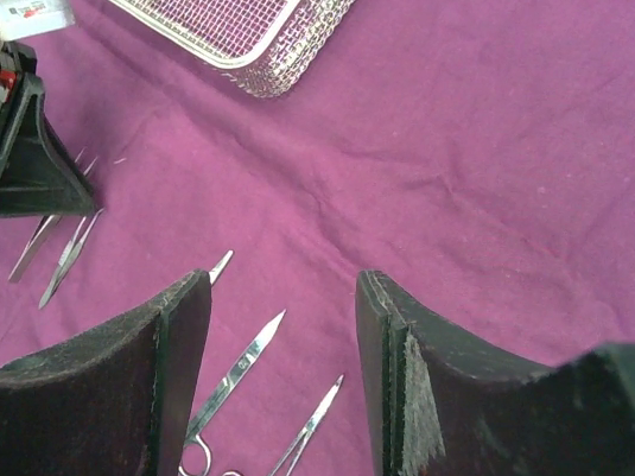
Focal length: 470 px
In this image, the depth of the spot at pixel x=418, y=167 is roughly 30.1 centimeters.
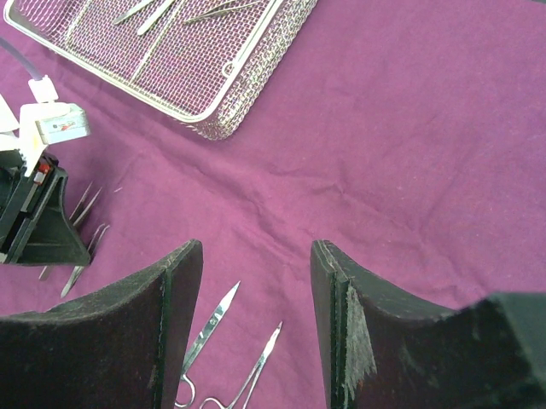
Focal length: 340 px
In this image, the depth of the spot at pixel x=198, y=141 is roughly 37.5 centimeters.
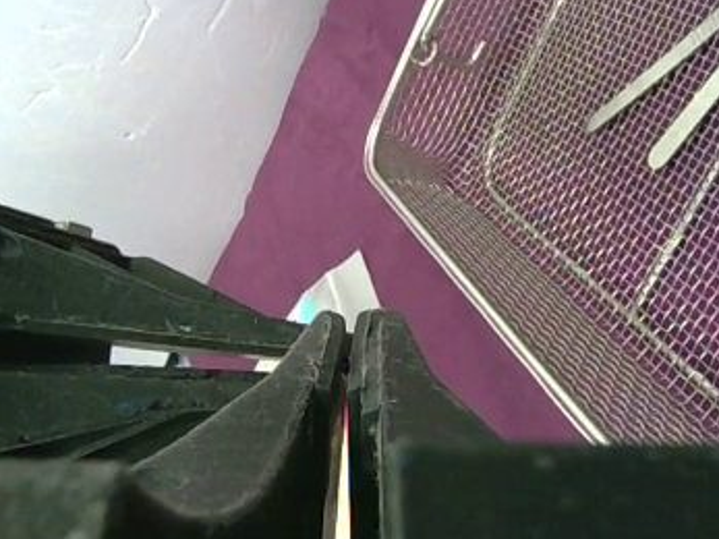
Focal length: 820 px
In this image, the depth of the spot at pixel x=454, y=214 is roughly 43.7 centimeters.
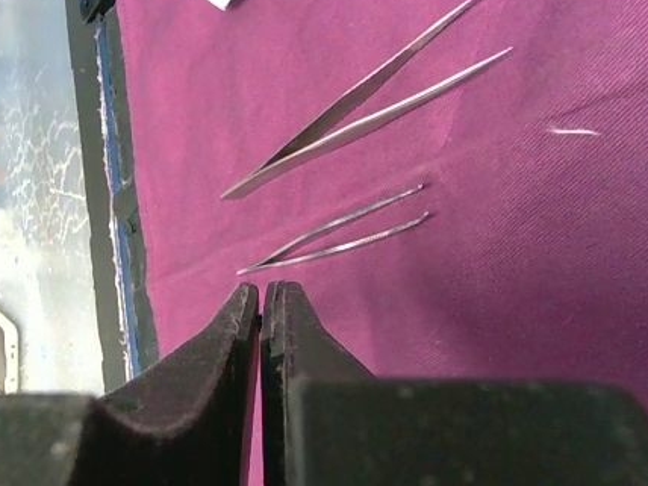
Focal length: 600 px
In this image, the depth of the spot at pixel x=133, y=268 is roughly 33.3 centimeters.
